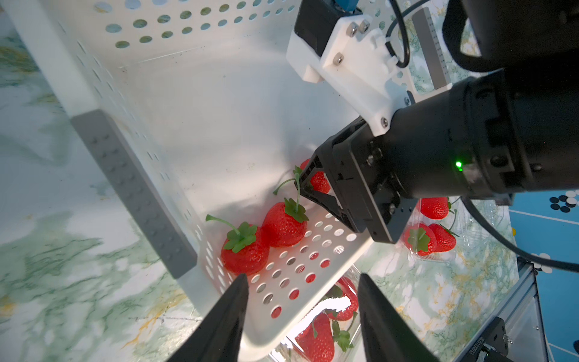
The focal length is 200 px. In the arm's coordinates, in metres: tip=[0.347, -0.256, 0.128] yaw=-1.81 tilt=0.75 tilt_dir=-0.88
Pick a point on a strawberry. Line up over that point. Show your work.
Strawberry: pixel (246, 245)
Going straight down, the gripper lands at: (249, 246)
Error right in the image ≈ -0.002 m
Error up in the image ≈ 0.000 m
Image right, in the arm's axes = (cos(yaw), sin(yaw)) = (cos(-1.81), sin(-1.81)) = (-0.237, -0.972)
Image up, in the arm's axes = (-sin(yaw), cos(yaw)) = (0.972, -0.237)
Move = error right × image right + error up × image up = -0.002 × (-0.237, -0.972) + 0.000 × (0.972, -0.237) = (0.000, 0.002) m
Target = tip + move = (0.347, -0.256) + (0.000, 0.002) = (0.347, -0.254) m
Distance to move = √(0.000² + 0.002²) = 0.002 m
Lined up before the move (within 0.02 m)? 0.002 < 0.02, so yes
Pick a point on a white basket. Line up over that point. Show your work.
White basket: pixel (220, 118)
Going straight down, the gripper lands at: (249, 246)
Error right in the image ≈ -0.023 m
Error up in the image ≈ 0.106 m
Image right, in the arm's axes = (cos(yaw), sin(yaw)) = (cos(-1.81), sin(-1.81)) = (-0.237, -0.972)
Image up, in the arm's axes = (-sin(yaw), cos(yaw)) = (0.972, -0.237)
Move = error right × image right + error up × image up = -0.023 × (-0.237, -0.972) + 0.106 × (0.972, -0.237) = (0.108, -0.003) m
Target = tip + move = (0.347, -0.256) + (0.108, -0.003) = (0.455, -0.259) m
Distance to move = √(0.108² + (-0.003)²) = 0.108 m
Lined up before the move (within 0.02 m)? 0.108 ≥ 0.02, so no
